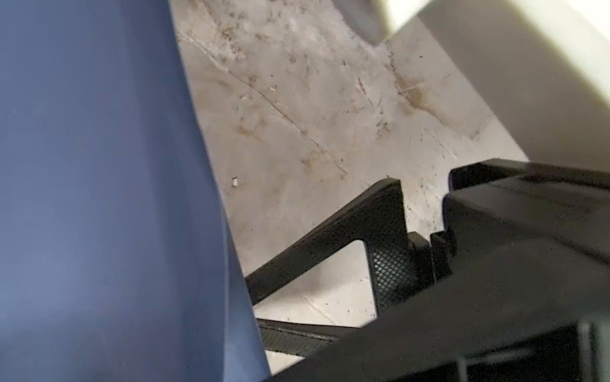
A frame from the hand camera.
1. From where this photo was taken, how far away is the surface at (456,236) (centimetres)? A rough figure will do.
Around 13 cm
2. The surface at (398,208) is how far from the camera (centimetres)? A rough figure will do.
Around 17 cm
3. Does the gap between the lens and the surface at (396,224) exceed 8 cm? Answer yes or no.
Yes
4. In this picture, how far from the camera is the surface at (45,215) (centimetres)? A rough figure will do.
Around 9 cm
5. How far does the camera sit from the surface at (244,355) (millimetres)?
Around 108 mm
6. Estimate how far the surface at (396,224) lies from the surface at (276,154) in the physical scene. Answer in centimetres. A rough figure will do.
Around 8 cm
